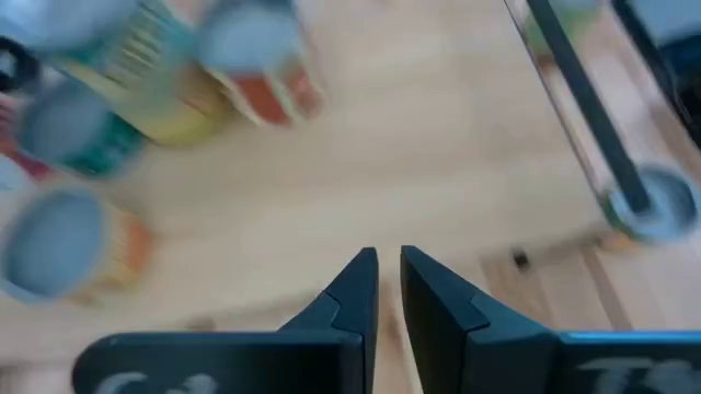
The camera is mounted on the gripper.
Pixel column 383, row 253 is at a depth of 207 mm.
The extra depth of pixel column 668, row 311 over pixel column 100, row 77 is 132 mm.
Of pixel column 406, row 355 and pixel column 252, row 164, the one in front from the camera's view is pixel column 406, row 355.
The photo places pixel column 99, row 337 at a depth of 209 mm.
